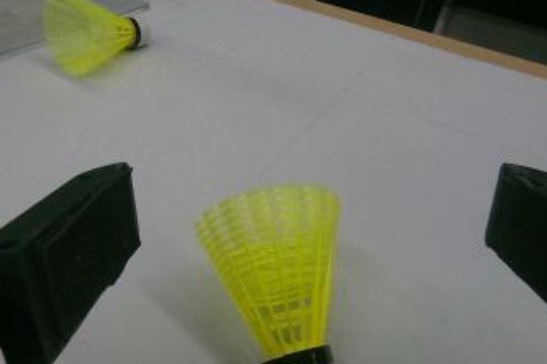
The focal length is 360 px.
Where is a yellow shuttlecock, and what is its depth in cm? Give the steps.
Pixel: (90, 33)
Edge pixels: (73, 74), (102, 9)
Apparent size = sqrt((102 - 73)^2 + (74 - 9)^2) = 71 px
True size: about 5.8 cm
Distance from the camera = focal length * true size / apparent size = 360 * 5.8 / 71 = 29.4 cm
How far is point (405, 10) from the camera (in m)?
1.535
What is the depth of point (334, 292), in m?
0.170
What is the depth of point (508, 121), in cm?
29.6
